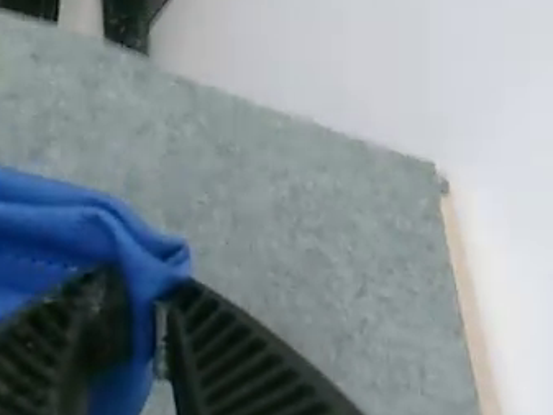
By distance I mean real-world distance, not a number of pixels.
How far does the spot at pixel (x=325, y=396) sit from the spot at pixel (x=132, y=87)?
=> 375 mm
Does the spot at pixel (x=23, y=0) appear closer to the camera than the spot at pixel (x=132, y=87) in this picture? Yes or no?
=> no
Is the spot at pixel (x=317, y=45) less than 500 mm out from the lens? Yes or no?
=> no
Tell me the distance from the viewpoint to the spot at pixel (x=399, y=246).
=> 518 mm
Farther one, the spot at pixel (x=168, y=43) or the spot at pixel (x=325, y=396)?
=> the spot at pixel (x=168, y=43)
what depth is the spot at pixel (x=301, y=207) at
=> 484 mm
